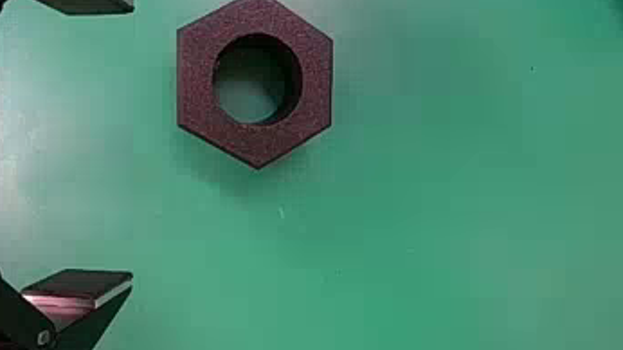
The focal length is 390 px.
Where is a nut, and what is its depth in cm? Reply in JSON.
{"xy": [252, 20], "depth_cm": 21.1}
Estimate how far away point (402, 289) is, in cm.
31.1
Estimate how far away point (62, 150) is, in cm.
23.8
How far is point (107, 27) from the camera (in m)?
0.24
